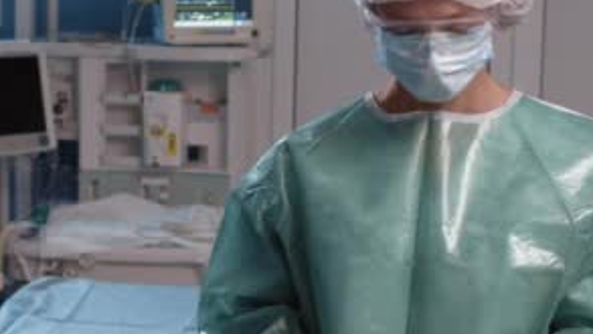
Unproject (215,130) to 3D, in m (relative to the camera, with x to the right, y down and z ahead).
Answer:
(-0.26, -0.12, 3.84)

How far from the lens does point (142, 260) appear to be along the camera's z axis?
3.37 metres

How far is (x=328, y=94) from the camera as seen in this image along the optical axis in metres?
4.26

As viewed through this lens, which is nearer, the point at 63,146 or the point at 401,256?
the point at 401,256

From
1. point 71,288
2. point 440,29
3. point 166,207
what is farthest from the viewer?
point 166,207

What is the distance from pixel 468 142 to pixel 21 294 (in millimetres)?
1659

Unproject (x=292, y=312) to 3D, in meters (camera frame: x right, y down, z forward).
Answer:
(-0.01, 0.18, 1.46)

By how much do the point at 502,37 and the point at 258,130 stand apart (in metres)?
0.91

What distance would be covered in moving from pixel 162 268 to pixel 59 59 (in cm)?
86

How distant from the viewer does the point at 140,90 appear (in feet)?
12.5

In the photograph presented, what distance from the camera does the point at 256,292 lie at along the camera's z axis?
4.79 feet

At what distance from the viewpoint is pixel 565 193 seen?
1.38 meters

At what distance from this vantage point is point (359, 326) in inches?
54.8

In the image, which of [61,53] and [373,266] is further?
[61,53]

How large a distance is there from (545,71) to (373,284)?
3.00m

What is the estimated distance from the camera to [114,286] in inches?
116

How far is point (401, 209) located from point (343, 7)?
286 centimetres

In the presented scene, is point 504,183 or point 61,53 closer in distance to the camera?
point 504,183

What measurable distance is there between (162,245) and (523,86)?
1.53m

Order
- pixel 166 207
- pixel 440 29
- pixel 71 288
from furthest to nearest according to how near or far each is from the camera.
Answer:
1. pixel 166 207
2. pixel 71 288
3. pixel 440 29

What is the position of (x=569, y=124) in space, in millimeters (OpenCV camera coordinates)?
(317, -50, 1420)

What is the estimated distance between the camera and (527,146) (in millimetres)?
1401

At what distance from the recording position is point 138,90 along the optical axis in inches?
151
